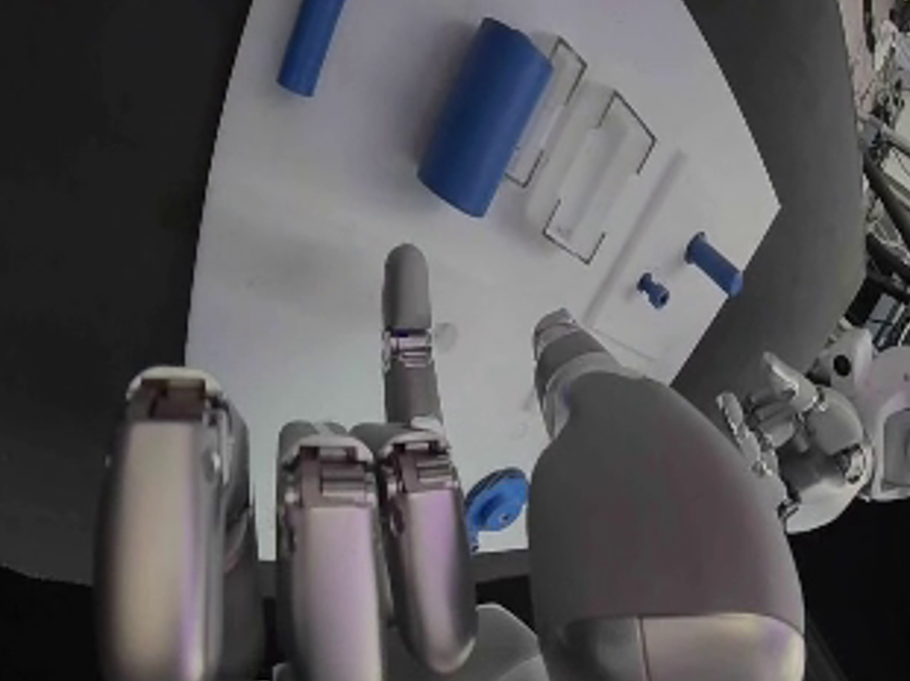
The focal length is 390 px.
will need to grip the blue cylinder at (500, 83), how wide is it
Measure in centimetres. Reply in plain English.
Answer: A gripper closing on the blue cylinder at (500, 83) needs an opening of about 3.0 cm.
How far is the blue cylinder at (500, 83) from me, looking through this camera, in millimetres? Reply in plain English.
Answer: In this image, the depth of the blue cylinder at (500, 83) is roughly 127 mm.
